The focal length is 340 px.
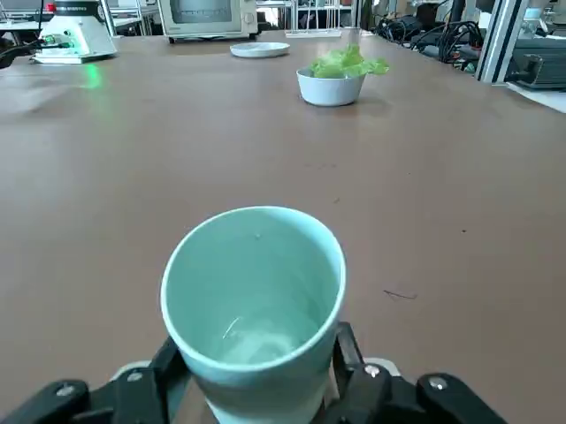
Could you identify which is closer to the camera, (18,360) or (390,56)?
(18,360)

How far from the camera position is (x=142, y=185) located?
0.356m

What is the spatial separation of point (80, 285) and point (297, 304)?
0.537 ft

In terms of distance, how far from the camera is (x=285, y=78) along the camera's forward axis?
30.32 inches

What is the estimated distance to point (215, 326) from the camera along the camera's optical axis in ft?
0.523

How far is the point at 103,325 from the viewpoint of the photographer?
0.206m

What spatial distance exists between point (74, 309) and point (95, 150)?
0.286m

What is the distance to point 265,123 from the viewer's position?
512 mm

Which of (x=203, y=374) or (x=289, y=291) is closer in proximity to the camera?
(x=203, y=374)

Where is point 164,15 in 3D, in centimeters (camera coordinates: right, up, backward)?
(-45.2, 74.7, -127.8)

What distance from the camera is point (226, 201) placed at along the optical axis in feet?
1.067

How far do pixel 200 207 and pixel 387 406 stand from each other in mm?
258

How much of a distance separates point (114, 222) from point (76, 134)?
0.881ft

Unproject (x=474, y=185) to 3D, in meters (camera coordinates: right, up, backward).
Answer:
(0.193, 0.029, -0.345)

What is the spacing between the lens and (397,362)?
7.18 inches

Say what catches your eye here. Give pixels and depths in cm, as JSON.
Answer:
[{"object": "cup", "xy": [253, 296], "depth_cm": 16.6}]

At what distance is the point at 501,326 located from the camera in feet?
0.658

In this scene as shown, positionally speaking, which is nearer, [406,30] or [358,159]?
[358,159]
